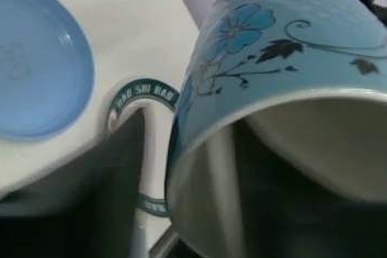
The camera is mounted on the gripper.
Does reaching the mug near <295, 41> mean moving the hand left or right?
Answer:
I'd say right.
